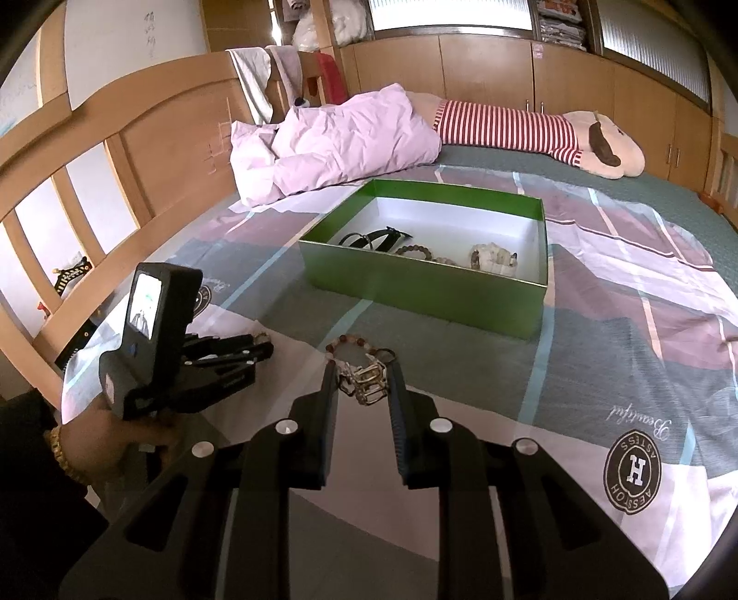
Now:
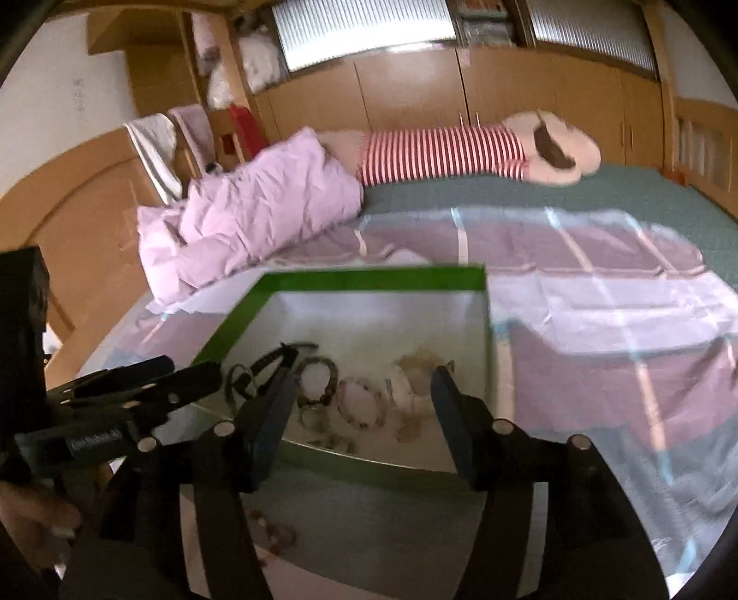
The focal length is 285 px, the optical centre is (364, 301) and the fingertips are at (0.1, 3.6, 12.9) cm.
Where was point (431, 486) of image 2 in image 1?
[498, 316]
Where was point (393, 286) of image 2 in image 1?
[470, 204]
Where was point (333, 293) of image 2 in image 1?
[423, 203]
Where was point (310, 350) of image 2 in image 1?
[407, 237]
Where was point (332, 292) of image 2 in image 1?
[423, 202]
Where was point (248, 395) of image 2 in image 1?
[367, 250]
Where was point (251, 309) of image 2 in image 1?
[355, 205]
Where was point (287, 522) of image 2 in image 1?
[389, 346]
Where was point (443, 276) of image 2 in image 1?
[509, 201]
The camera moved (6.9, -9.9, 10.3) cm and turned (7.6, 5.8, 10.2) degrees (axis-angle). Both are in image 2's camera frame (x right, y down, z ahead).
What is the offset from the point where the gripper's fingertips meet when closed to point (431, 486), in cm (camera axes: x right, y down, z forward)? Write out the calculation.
In image 1: (498, 316)
Lens distortion: too large to triangulate
Estimated depth ≈ 15.1 cm
Right of the camera ≈ 4.3 cm
Down from the camera ≈ 11.9 cm
From the fingertips = (right, down, depth) - fingertips = (4.3, 11.9, 15.1) - (0.1, 3.6, 12.9) = (4.2, 8.3, 2.2) cm
Between the fingers? no
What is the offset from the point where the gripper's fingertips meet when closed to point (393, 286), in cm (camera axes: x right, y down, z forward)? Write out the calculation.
In image 1: (470, 204)
Lens distortion: too large to triangulate
Estimated depth ≈ 31.2 cm
Right of the camera = (x - centre x) · depth / focal length = (393 - 364) · 31.2 / 285 = 3.2 cm
Down from the camera = (y - centre y) · depth / focal length = (286 - 301) · 31.2 / 285 = -1.6 cm
From the fingertips = (right, down, depth) - fingertips = (3.2, -1.6, 31.2) - (0.1, 3.6, 12.9) = (3.1, -5.2, 18.3) cm
Between the fingers? no
